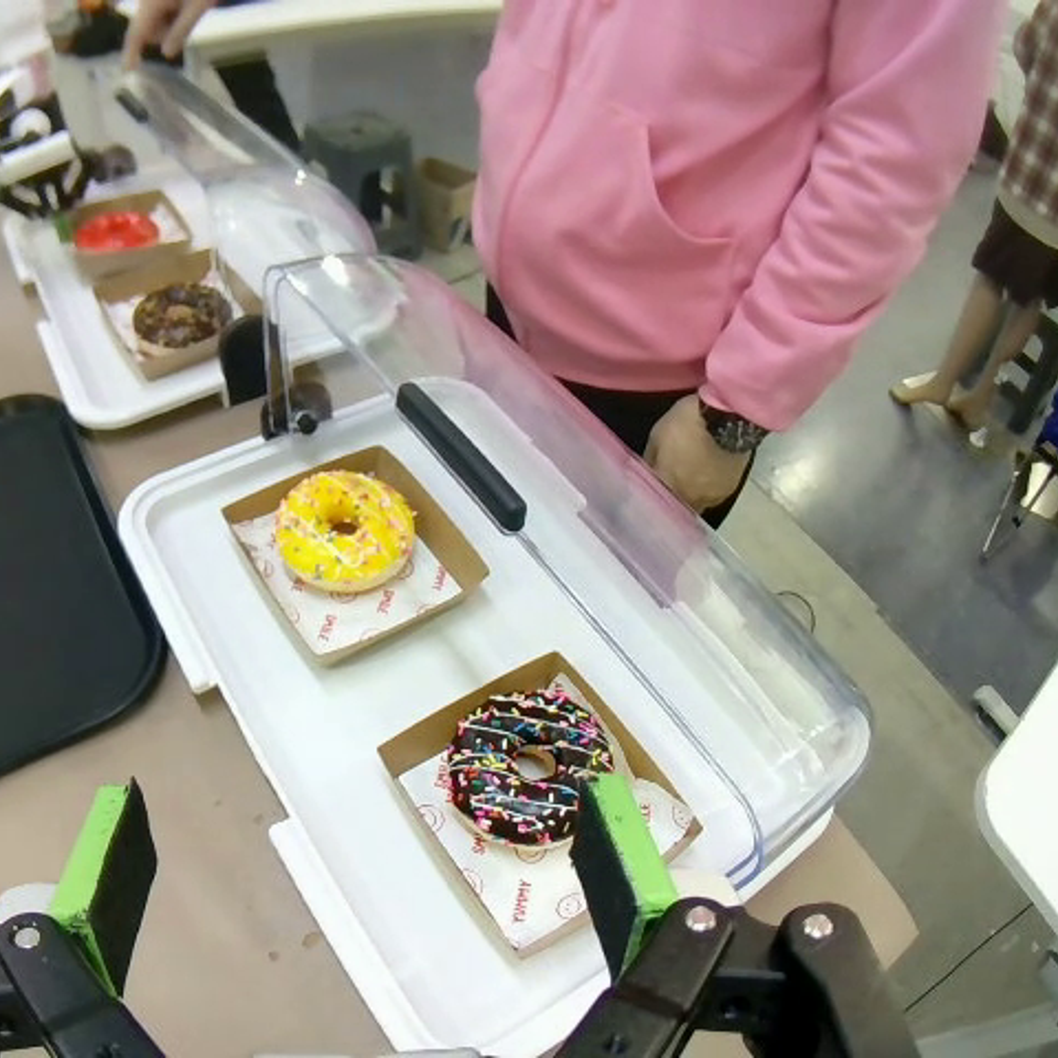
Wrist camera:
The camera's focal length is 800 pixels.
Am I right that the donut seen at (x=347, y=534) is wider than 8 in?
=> nope
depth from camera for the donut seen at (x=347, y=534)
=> ~542 mm
